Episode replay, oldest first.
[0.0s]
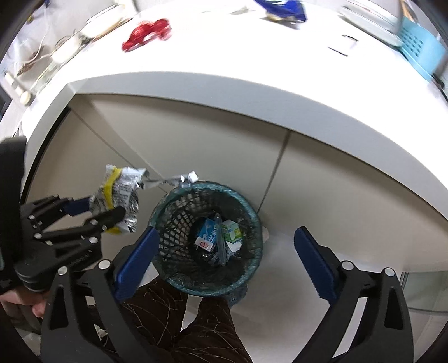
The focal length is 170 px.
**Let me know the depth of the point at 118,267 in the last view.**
The point at 118,267 in the last view sits about 61 mm away.

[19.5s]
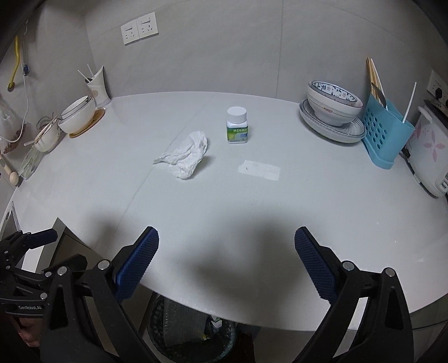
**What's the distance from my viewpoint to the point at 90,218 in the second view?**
244 mm, roughly.

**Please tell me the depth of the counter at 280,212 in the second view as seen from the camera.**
244 mm, roughly.

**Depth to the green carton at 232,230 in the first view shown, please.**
The green carton at 232,230 in the first view shown sits about 561 mm away.

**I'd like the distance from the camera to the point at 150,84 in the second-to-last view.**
The camera is 137 mm from the point at 150,84 in the second-to-last view.

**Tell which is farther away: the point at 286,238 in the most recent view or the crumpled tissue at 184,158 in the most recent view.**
I'd go with the crumpled tissue at 184,158 in the most recent view.

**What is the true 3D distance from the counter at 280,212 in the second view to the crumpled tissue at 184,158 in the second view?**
About 185 mm, straight-line.

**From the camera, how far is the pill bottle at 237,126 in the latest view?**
Roughly 307 mm from the viewpoint.

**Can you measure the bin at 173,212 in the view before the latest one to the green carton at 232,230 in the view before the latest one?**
approx 213 mm

